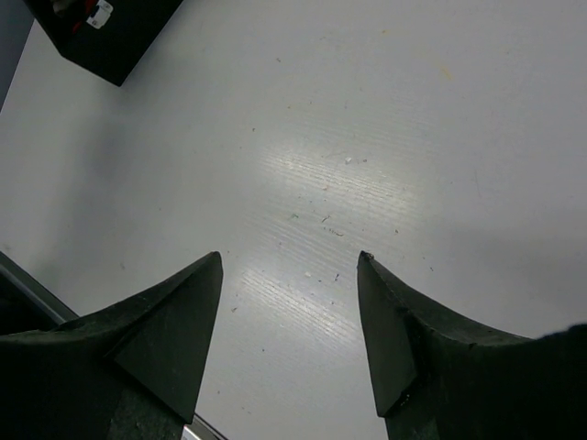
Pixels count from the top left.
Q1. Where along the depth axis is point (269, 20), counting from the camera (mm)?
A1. Approx. 377 millimeters.

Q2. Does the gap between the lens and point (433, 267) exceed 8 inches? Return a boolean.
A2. True

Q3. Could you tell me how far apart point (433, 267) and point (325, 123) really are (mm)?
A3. Approx. 159 millimeters.

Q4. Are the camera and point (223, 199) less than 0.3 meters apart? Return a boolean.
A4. False

